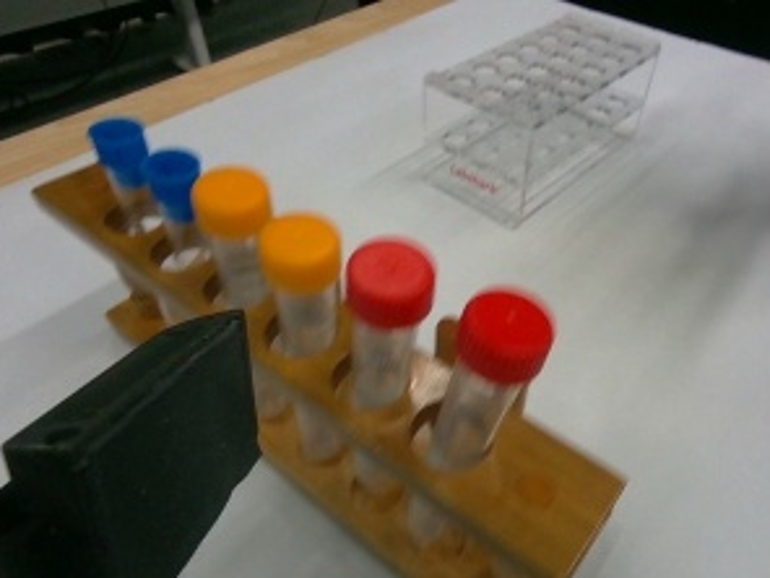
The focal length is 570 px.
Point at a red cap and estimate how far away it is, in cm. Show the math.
Pixel: (391, 274)
Endpoints: (347, 283), (433, 283)
Size in pixels = 433 − 347 = 86 px
Real size ≈ 1.9 cm
Distance = focal length × real size ÷ size in pixels = 570 × 1.9 ÷ 86 = 12.6 cm
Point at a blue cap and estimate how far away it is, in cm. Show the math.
Pixel: (170, 167)
Endpoints: (171, 149), (171, 220)
Size in pixels = 220 − 149 = 71 px
Real size ≈ 2.2 cm
Distance = focal length × real size ÷ size in pixels = 570 × 2.2 ÷ 71 = 17.7 cm
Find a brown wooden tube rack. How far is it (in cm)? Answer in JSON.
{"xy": [526, 506], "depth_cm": 14.1}
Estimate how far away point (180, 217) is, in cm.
17.9
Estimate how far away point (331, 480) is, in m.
0.218
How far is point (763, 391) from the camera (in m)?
0.278
